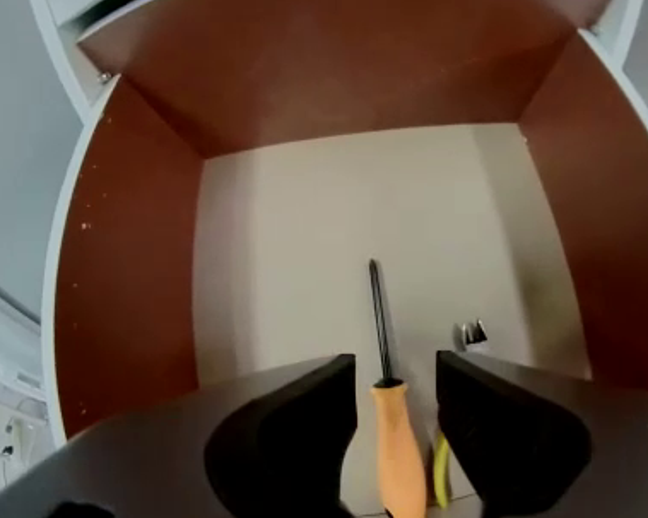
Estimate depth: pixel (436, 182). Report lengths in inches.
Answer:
6.4in
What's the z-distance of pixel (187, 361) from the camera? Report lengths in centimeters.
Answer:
16.6cm
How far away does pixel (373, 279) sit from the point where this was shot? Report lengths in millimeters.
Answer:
156mm
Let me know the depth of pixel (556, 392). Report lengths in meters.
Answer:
0.042m
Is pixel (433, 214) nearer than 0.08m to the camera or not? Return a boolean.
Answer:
false
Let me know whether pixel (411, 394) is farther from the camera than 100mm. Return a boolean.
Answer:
true
